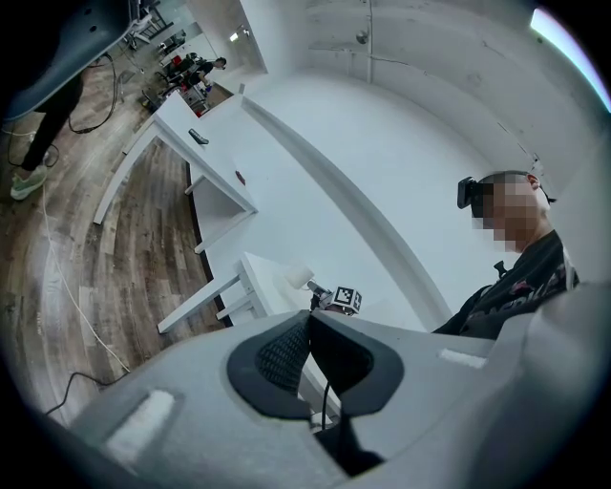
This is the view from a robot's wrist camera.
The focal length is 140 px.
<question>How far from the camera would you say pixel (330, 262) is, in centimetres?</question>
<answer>I'd estimate 100.1 cm.</answer>
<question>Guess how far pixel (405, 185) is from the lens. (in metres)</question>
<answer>0.902 m or so.</answer>
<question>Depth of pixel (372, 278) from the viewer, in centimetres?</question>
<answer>Depth: 91.8 cm.</answer>
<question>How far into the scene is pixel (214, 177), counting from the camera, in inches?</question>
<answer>I'd say 29.0 in.</answer>
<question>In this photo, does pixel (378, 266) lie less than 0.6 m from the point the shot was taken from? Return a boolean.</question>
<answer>false</answer>
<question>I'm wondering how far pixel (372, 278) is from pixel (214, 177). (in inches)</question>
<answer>That's roughly 47.2 in.</answer>
